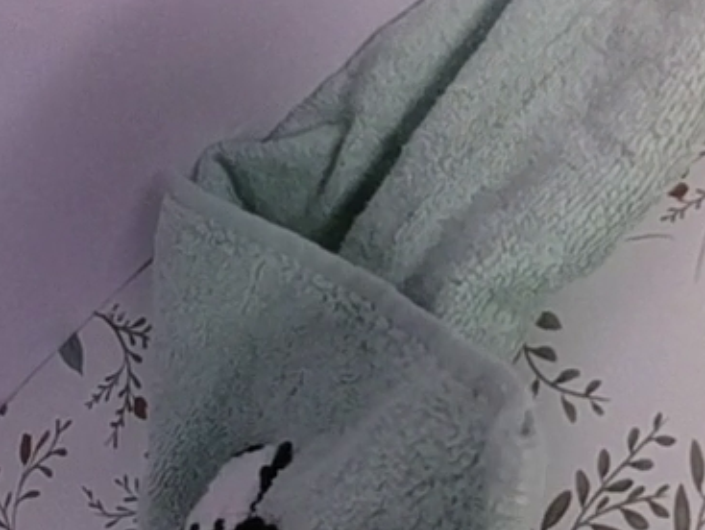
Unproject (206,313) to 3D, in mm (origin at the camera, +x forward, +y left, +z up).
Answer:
(146, 33, -11)

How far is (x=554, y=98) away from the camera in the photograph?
0.455 ft

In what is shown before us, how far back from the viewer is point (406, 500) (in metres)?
0.093

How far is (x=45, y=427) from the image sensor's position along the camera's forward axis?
216 millimetres

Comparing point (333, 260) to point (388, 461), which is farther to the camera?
point (333, 260)

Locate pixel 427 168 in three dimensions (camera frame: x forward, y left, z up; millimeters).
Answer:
(147, -17, 22)

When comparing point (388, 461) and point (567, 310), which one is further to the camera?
point (567, 310)

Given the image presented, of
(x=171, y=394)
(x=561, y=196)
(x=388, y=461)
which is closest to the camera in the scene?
(x=388, y=461)

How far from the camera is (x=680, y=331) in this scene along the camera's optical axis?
0.138 metres

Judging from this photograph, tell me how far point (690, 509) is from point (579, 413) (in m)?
0.035

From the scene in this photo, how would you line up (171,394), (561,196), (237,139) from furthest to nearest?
(237,139) → (171,394) → (561,196)

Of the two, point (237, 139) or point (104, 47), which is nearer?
point (104, 47)

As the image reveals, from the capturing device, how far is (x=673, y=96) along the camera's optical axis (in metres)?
0.125

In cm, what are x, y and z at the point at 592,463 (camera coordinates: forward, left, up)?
(13.7, -5.4, -4.5)

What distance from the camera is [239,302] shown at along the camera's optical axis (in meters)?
0.141

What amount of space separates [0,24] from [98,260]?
9.3 centimetres

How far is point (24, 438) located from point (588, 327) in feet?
0.658

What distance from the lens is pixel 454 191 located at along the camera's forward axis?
140 millimetres

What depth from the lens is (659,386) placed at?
0.136m

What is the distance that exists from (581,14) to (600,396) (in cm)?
9.1

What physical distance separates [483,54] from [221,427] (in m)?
0.106

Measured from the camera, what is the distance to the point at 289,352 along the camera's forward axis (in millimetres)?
130

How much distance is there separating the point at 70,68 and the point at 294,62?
0.216 feet
